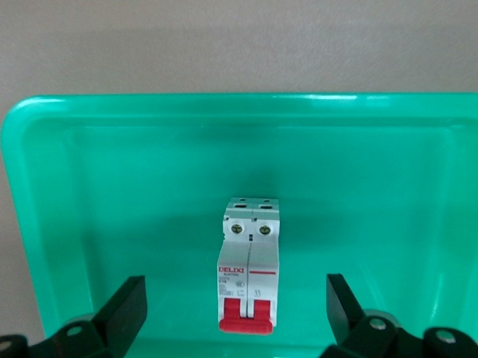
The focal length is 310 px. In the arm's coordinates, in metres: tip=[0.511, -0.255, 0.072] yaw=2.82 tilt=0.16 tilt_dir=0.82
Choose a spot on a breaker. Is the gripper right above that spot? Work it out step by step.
Breaker: at (250, 262)
Where the gripper would land: (238, 267)
Offset right in the picture ≈ 0.007 m
Offset up in the picture ≈ 0.002 m
Picture right, in the arm's axes = (cos(yaw), sin(yaw)) = (cos(2.82), sin(2.82)) = (-0.949, 0.316)
Picture up, in the arm's axes = (-sin(yaw), cos(yaw)) = (-0.316, -0.949)
Move = offset right × picture right + offset up × picture up = 0.007 × (-0.949, 0.316) + 0.002 × (-0.316, -0.949) = (-0.007, 0.000) m
Goal = tip + move = (0.511, -0.255) + (-0.007, 0.000) = (0.504, -0.255) m
Distance to move = √((-0.007)² + 0.000²) = 0.007 m
Lined up (within 0.02 m)? 0.007 < 0.02, so yes
